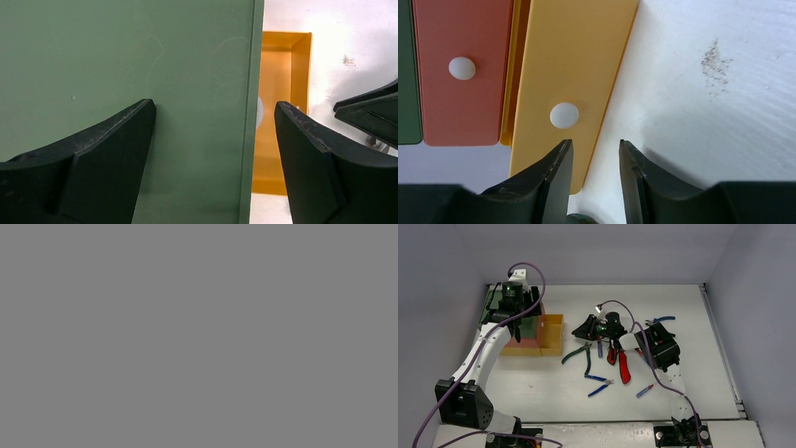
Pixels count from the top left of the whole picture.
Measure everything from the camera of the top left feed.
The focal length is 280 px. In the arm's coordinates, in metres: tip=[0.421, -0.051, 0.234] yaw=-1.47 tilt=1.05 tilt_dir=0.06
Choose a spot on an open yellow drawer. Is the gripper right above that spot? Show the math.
Open yellow drawer: at (274, 76)
Where the gripper would land: (214, 106)
Error right in the image: about 0.088 m
Error up in the image: about 0.051 m
Image right, in the arm's axes = (cos(yaw), sin(yaw)) = (cos(-1.47), sin(-1.47)) = (0.101, -0.995)
Image up, in the arm's axes = (-sin(yaw), cos(yaw)) = (0.995, 0.101)
Move = error right * image right + error up * image up = 0.088 * (0.101, -0.995) + 0.051 * (0.995, 0.101) = (0.060, -0.082) m
New position = tip + move = (0.421, -0.051) + (0.060, -0.082) = (0.481, -0.133) m
Length of the move = sqrt(0.060^2 + (-0.082)^2) = 0.102 m
Lined up (within 0.02 m)? 0.102 >= 0.02, so no
